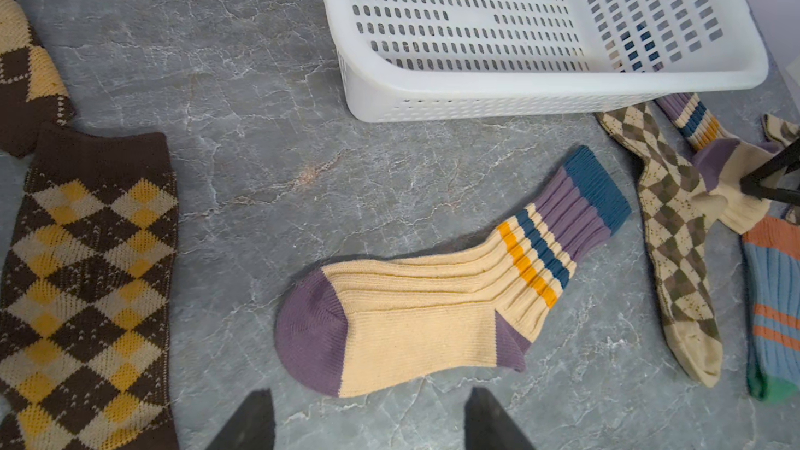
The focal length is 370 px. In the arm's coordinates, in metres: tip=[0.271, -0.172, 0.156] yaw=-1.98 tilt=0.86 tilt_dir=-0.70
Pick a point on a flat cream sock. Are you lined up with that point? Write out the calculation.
Flat cream sock: at (429, 312)
Spot straight below the gripper: (286, 373)
Offset right in the image ~ 0.095 m
Offset up in the image ~ 0.035 m
Image right, in the arm's axes = (cos(yaw), sin(yaw)) = (cos(-1.98), sin(-1.98)) = (-0.398, -0.917)
Image up, in the arm's axes = (-sin(yaw), cos(yaw)) = (0.917, -0.398)
Move = offset right * image right + offset up * image up = 0.095 * (-0.398, -0.917) + 0.035 * (0.917, -0.398) = (-0.006, -0.101) m
New position = tip + move = (0.271, -0.172) + (-0.006, -0.101) = (0.265, -0.273) m
Distance to move = sqrt((-0.006)**2 + (-0.101)**2) = 0.101 m
Lined up (within 0.02 m)? 0.101 >= 0.02, so no
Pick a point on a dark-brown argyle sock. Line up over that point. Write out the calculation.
Dark-brown argyle sock: at (83, 278)
Spot straight below the gripper: (286, 373)
Offset right in the image ~ -0.112 m
Offset up in the image ~ 0.046 m
Image right, in the arm's axes = (cos(yaw), sin(yaw)) = (cos(-1.98), sin(-1.98)) = (-0.398, -0.917)
Image up, in the arm's axes = (-sin(yaw), cos(yaw)) = (0.917, -0.398)
Move = offset right * image right + offset up * image up = -0.112 * (-0.398, -0.917) + 0.046 * (0.917, -0.398) = (0.087, 0.084) m
New position = tip + move = (0.271, -0.172) + (0.087, 0.084) = (0.358, -0.088) m
Distance to move = sqrt(0.087**2 + 0.084**2) = 0.121 m
Already lined up (within 0.02 m)? 0.121 >= 0.02, so no
